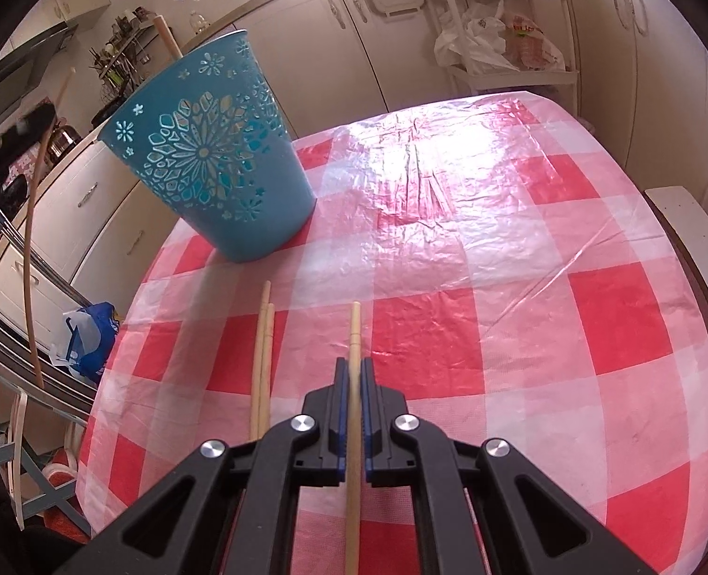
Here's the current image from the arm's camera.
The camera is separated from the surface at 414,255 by 6.5 inches.
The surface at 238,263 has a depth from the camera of 9.0 inches.
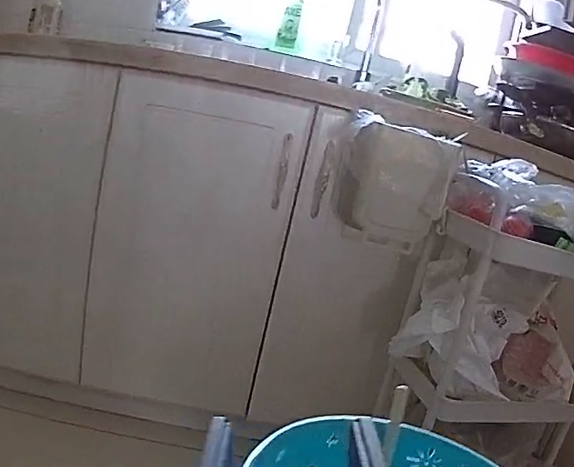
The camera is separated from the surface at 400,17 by 61.1 inches.
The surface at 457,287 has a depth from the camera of 34.6 inches.
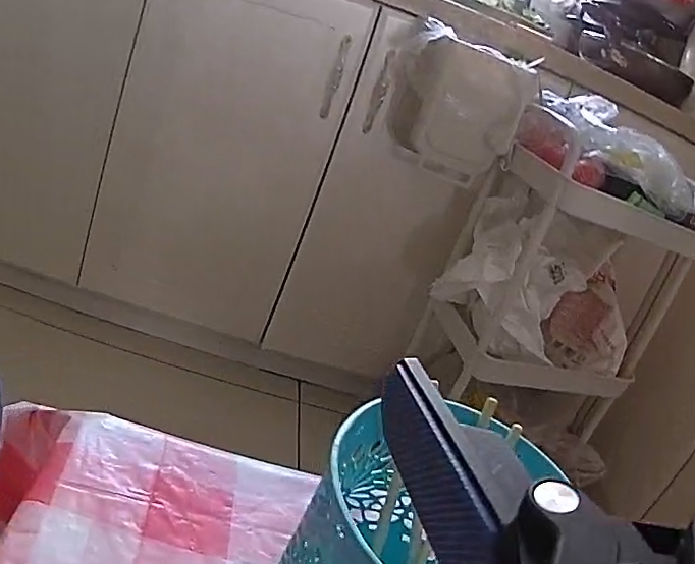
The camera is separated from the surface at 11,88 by 36.9 inches.
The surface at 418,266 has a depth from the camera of 45.2 inches.
